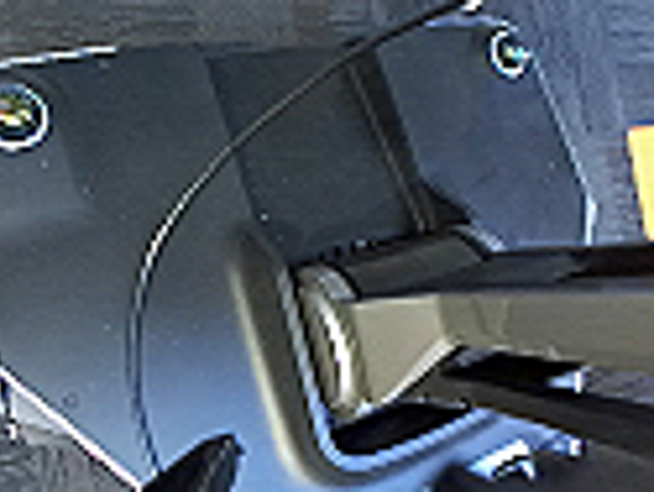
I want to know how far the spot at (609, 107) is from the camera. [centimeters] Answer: 111.6 cm
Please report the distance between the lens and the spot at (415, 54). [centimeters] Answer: 54.6 cm
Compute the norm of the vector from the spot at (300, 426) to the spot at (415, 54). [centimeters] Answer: 41.9 cm
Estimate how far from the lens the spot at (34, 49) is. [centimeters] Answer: 61.3 cm
